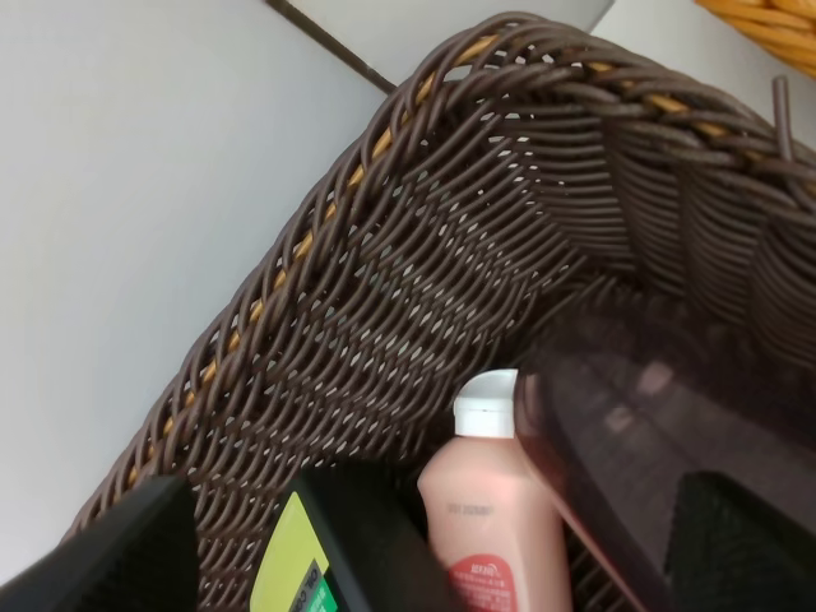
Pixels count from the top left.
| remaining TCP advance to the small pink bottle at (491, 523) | 3.1 in |
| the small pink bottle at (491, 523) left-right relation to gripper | right |
